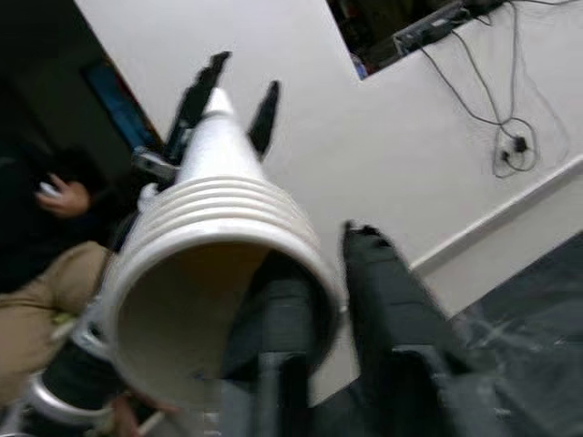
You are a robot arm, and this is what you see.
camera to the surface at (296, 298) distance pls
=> 0.068 metres
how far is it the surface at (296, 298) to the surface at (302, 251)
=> 0.011 metres
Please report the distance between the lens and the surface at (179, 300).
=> 0.102 metres
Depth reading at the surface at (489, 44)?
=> 1.053 metres
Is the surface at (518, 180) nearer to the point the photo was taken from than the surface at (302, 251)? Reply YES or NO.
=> NO
